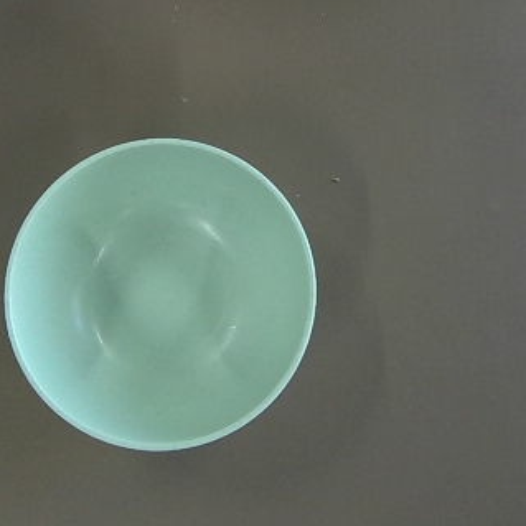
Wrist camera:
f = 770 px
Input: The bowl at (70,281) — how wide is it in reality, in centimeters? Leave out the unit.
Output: 13.4
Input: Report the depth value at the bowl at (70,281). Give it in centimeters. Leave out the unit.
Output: 36.8
